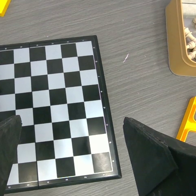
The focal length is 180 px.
claw tip to the black-and-white checkered square board at <56, 106> distance (meters) = 0.183
